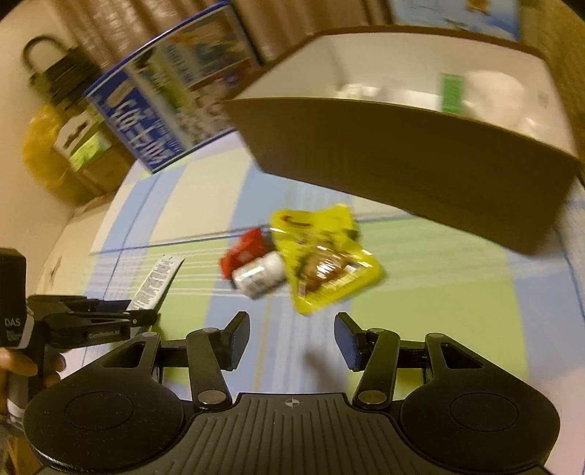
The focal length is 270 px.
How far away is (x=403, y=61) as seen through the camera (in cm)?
31.1

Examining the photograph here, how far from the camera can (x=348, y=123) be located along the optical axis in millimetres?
196

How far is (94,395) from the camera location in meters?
0.05

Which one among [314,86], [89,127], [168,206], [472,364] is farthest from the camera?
[89,127]

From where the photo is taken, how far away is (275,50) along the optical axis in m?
1.19

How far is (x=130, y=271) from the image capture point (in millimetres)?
356

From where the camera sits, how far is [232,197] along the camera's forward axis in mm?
352

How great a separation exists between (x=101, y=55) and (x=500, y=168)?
220.3 centimetres

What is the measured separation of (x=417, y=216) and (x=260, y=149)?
0.633 ft

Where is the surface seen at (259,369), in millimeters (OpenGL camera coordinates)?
(-28, -101, -220)

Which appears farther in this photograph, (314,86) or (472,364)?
(314,86)

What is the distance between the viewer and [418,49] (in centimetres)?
27.7

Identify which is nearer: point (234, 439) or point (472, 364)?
point (234, 439)

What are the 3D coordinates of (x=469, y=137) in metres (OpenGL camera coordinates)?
(0.115, 0.075, -0.138)

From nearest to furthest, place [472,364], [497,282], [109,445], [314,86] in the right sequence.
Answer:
[109,445], [472,364], [497,282], [314,86]

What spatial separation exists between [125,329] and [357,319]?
0.21m

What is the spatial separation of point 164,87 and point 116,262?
29.7cm

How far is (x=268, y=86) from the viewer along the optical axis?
1.004 feet

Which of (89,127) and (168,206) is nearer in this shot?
(168,206)

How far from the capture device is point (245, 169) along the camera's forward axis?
0.38 m

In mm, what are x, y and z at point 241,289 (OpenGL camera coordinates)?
(-46, -33, -247)

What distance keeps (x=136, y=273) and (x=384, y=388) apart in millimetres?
380

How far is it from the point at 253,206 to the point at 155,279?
0.16 m
